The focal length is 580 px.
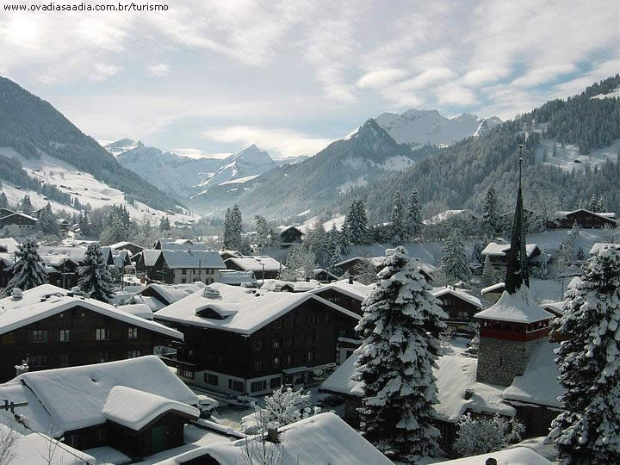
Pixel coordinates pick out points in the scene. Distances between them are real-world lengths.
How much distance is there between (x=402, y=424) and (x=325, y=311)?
21772mm

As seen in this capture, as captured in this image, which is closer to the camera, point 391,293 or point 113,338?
point 391,293

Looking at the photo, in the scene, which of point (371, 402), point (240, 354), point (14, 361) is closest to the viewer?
point (371, 402)

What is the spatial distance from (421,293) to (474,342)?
2373 centimetres

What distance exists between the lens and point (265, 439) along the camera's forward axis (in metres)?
19.6

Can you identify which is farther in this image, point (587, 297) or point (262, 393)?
point (262, 393)

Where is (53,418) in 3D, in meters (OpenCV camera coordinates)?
(-11.06, 8.01, 25.14)

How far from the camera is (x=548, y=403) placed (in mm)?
33000

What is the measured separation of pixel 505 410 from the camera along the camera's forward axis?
3388cm

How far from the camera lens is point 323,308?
50594 millimetres

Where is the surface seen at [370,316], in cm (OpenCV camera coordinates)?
(317, 439, 3044)

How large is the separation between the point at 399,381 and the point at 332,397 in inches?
550

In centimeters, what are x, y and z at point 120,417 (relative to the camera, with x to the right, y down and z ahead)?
(-839, 816, 2572)

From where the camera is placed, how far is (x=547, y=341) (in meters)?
38.2

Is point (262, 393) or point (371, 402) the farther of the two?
point (262, 393)

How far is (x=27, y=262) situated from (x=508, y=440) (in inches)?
2155

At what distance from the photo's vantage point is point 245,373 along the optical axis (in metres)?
43.7

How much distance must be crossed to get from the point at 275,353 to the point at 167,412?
66.7ft

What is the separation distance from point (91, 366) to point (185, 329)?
1935cm

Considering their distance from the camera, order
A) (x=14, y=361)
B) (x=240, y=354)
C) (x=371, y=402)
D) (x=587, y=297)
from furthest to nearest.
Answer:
1. (x=240, y=354)
2. (x=14, y=361)
3. (x=371, y=402)
4. (x=587, y=297)

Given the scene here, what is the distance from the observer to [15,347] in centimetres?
3706

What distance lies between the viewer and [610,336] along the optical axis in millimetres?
25000

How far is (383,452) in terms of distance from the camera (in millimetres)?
29812
